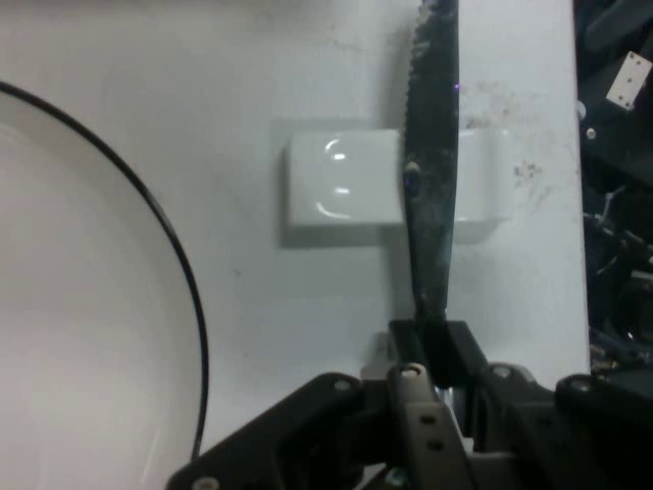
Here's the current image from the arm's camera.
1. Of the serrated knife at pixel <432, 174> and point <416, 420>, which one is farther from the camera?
the serrated knife at pixel <432, 174>
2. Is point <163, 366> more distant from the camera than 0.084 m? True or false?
true
